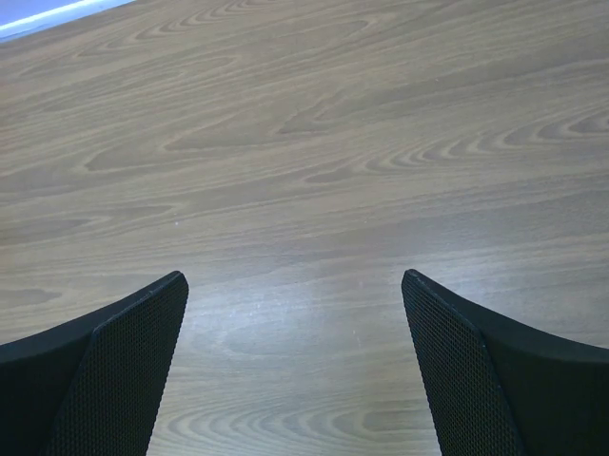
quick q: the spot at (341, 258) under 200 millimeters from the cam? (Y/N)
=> N
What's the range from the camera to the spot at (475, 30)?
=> 349 millimeters
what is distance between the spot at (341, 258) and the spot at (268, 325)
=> 86 millimeters
